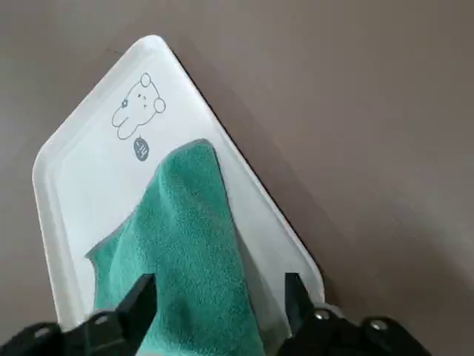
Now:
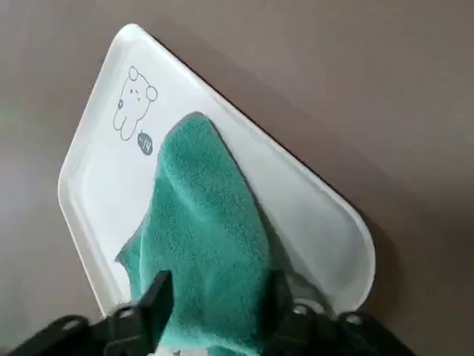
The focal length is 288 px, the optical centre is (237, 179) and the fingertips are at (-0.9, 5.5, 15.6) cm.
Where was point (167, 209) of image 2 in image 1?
[153, 219]
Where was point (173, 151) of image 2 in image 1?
[173, 168]
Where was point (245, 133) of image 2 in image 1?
[240, 173]
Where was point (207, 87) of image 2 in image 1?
[215, 120]
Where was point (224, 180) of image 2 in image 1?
[214, 210]
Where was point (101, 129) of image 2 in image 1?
[96, 119]
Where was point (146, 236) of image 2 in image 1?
[125, 239]
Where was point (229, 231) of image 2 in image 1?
[214, 255]
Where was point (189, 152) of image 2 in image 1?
[188, 173]
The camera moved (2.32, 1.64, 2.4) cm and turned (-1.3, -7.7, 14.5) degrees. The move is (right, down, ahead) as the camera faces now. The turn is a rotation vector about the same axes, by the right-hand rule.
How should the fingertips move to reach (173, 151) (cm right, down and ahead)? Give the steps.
Same point in image 1: (173, 168)
Lens distortion: small
With the camera's turn undone = (173, 168) rotated by (1.3, 7.7, -14.5) degrees = (211, 173)
Disparity in x = 211 − 173 = 38 px
Pixels from centre = 211 − 237 = -26 px
Depth = (focal length × move right − pixels from centre × move ahead) / disparity = (288 × 2.32 − (-26) × 2.4) / 38 = (668.16 − (-62.4)) / 38 = 730.56 / 38 = 19.2 cm
Right of the camera = (x − centre x) × depth / focal length = (173 − 237) × 19.2 / 288 = -4.3 cm
Down from the camera = (y − centre y) × depth / focal length = (151 − 179) × 19.2 / 288 = -1.9 cm
From the fingertips = (right, down, depth) − fingertips = (-4.3, -1.9, 19.2) − (-0.9, 5.5, 15.6) = (-3.4, -7.4, 3.6) cm
Would closing now pinch that exact spot? no
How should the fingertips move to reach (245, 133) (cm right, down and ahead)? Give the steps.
Same point in image 1: (240, 173)
Lens distortion: small
With the camera's turn undone = (240, 173) rotated by (1.3, 7.7, -14.5) degrees = (276, 161)
Disparity in x = 276 − 245 = 31 px
Pixels from centre = 276 − 237 = 39 px
Depth = (focal length × move right − pixels from centre × move ahead) / disparity = (288 × 2.32 − 39 × 2.4) / 31 = (668.16 − 93.6) / 31 = 574.56 / 31 = 18.5 cm
Right of the camera = (x − centre x) × depth / focal length = (245 − 237) × 18.5 / 288 = 0.5 cm
Down from the camera = (y − centre y) × depth / focal length = (133 − 179) × 18.5 / 288 = -3.0 cm
From the fingertips = (right, down, depth) − fingertips = (0.5, -3.0, 18.5) − (-0.9, 5.5, 15.6) = (1.4, -8.5, 2.9) cm
Would closing now pinch that exact spot? no
